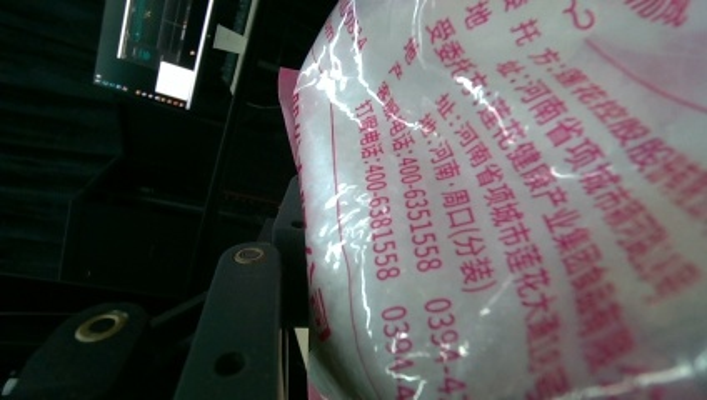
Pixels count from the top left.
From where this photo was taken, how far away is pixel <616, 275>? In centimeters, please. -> 6 cm.
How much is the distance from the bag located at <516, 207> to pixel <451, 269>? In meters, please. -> 0.02 m.
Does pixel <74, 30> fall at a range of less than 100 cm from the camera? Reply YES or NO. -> NO.
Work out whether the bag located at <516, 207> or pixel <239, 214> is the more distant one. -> Pixel <239, 214>.
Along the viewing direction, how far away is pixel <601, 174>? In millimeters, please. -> 69 mm.
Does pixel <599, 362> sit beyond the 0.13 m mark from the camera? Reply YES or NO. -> NO.
